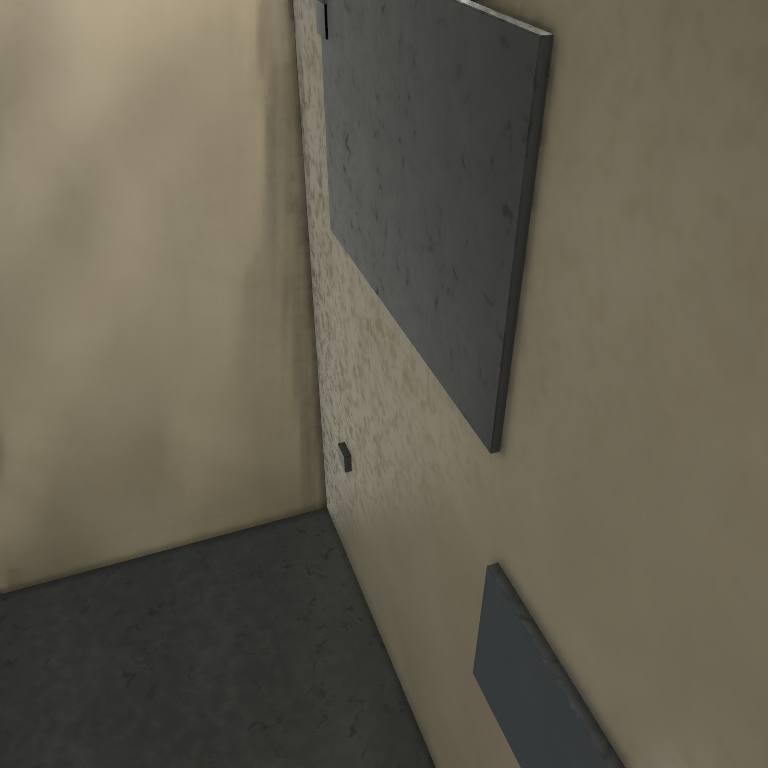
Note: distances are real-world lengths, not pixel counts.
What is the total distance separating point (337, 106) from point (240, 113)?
38.7 cm

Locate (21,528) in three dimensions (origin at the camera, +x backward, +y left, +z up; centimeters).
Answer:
(-211.8, 104.8, -41.8)

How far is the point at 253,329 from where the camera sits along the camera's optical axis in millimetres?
2008

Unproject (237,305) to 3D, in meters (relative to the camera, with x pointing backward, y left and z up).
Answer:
(-1.948, 0.390, 0.209)

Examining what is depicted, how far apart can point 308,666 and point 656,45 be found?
184.8 cm

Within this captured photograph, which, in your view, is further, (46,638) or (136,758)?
(46,638)

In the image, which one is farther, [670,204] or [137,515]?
[137,515]

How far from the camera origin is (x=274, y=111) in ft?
5.551

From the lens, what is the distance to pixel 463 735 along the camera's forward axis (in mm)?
1528

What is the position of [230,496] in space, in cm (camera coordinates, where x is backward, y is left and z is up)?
(-233.3, 48.9, -35.8)

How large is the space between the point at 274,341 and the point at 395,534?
673 millimetres

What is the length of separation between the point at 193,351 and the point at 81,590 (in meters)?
0.869

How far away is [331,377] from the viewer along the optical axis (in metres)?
2.007

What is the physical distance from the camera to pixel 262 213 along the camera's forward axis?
1.825 m

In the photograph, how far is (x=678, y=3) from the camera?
1.824 ft

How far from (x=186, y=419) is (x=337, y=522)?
615 mm

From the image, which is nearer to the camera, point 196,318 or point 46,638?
point 196,318

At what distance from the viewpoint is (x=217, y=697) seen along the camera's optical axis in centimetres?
196.7

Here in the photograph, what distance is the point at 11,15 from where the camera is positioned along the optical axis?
55.64 inches

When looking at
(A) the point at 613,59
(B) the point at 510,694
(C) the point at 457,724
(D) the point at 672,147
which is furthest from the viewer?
(C) the point at 457,724

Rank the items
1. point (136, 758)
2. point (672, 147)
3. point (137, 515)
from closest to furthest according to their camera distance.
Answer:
point (672, 147) → point (136, 758) → point (137, 515)

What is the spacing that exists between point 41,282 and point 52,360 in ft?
0.723

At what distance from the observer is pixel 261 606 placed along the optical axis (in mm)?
2197
